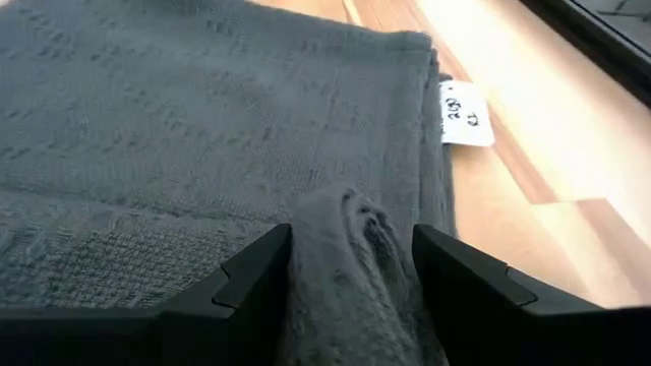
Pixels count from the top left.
> To centre the grey cloth @ column 193, row 108 in the frame, would a right or left pan of the camera help?
left
> The small white tag @ column 458, row 128 would end up on which side, left or right, if the picture were turned through 360°?
right
